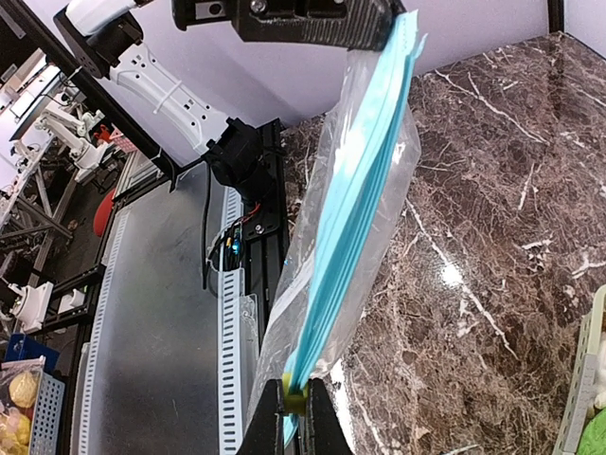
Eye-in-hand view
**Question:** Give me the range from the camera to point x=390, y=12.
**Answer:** approximately 7.4 cm

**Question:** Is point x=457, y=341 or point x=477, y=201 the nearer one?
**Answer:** point x=457, y=341

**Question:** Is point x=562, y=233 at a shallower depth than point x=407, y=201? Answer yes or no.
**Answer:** yes

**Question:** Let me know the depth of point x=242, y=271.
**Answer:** approximately 49.7 cm

